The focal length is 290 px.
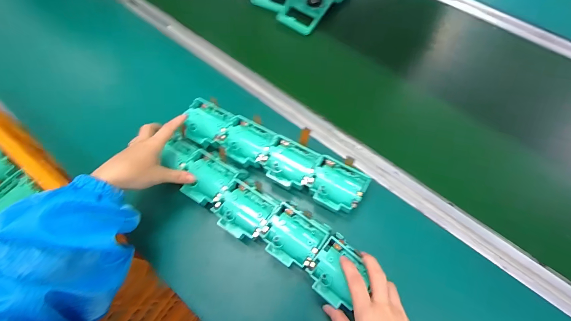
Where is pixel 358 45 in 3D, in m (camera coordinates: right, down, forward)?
(0.201, -0.318, 0.799)

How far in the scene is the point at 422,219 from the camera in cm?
41.8

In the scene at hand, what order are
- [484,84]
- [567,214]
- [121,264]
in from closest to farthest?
[121,264]
[567,214]
[484,84]

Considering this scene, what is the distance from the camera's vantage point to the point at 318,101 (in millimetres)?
874

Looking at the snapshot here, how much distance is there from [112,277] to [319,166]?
29.0 cm

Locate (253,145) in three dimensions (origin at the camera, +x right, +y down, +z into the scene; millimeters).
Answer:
(-47, -22, 428)

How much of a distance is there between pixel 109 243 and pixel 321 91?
0.684m

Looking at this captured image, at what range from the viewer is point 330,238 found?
36.5 cm

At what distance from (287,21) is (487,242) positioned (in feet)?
1.696

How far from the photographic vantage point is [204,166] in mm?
419

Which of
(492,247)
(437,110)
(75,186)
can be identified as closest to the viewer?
(75,186)

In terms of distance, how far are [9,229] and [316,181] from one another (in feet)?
1.093

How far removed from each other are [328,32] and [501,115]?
1.578 ft

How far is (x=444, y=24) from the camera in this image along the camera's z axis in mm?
759

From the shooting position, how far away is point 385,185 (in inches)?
16.99

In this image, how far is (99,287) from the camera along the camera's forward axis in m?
0.322

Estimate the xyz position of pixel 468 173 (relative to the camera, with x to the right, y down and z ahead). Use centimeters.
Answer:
(49.8, 3.5, 78.4)

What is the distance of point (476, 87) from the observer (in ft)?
2.476

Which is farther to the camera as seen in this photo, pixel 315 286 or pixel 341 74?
pixel 341 74

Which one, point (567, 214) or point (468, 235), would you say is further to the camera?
point (567, 214)

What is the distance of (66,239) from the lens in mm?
286

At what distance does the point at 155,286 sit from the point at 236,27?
1.931ft
